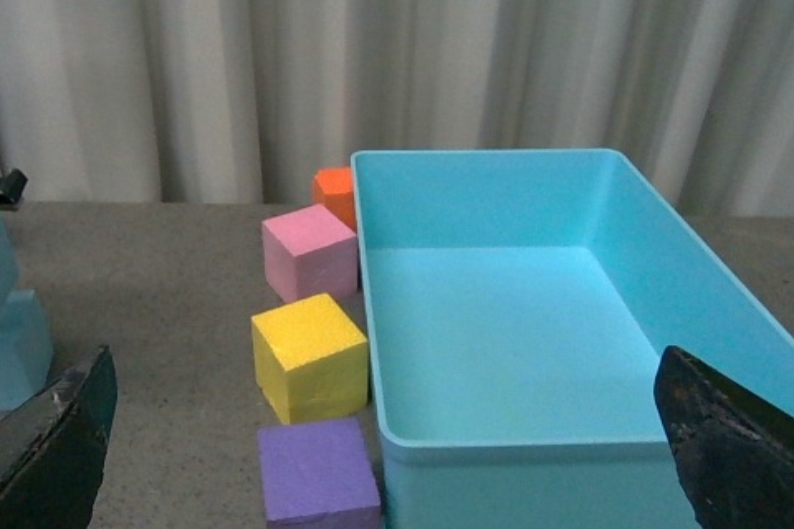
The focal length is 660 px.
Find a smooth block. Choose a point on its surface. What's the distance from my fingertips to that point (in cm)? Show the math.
Where the fingertips would meet: pixel (370, 364), depth ≈ 10.0 cm
Smooth block: pixel (320, 485), depth ≈ 34.1 cm
Forward = object depth - fingertip depth = 34.1 - 10.0 = 24.1 cm
Right of the fingertips ≈ -0.7 cm
Down from the fingertips ≈ 11.7 cm
Total distance = √(forward² + right² + down²) = √(24.1² + (-0.7)² + 11.7²) = 26.8 cm
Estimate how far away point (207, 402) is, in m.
0.467
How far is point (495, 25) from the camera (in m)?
0.622
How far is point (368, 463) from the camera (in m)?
0.353
